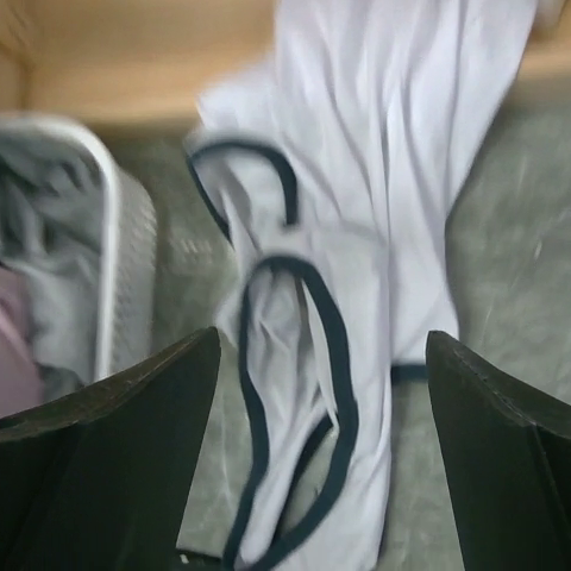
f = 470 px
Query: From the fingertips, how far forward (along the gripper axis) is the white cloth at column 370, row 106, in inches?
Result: 9.4 in
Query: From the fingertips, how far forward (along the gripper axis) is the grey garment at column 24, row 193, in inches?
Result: 9.0 in
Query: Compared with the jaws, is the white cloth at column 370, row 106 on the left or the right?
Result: right
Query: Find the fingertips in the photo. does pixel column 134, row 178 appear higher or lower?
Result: higher
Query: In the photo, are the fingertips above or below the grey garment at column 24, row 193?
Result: below
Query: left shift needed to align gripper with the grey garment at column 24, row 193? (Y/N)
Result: Y
